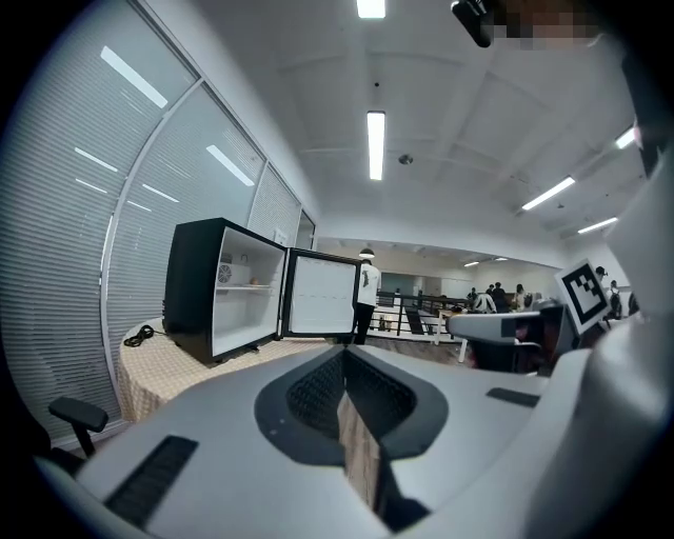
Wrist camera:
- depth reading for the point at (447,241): 3.1 m
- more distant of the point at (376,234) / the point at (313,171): the point at (376,234)
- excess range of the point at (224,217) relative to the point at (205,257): 0.8 m
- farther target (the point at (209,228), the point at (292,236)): the point at (292,236)
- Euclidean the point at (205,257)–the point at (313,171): 3.1 m
